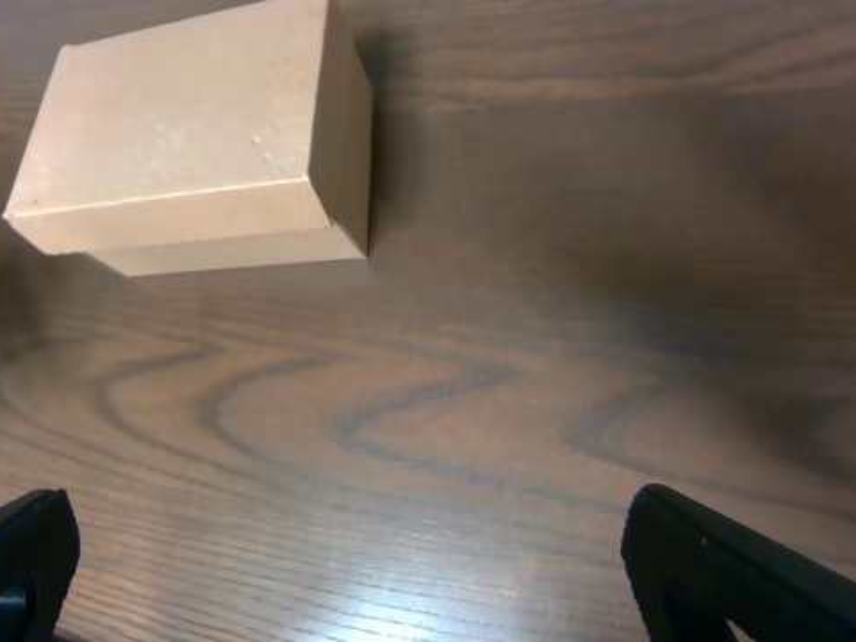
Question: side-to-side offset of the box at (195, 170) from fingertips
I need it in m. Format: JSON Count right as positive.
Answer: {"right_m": -0.081}

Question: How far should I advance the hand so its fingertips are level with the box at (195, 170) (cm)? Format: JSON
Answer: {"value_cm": 23.8}

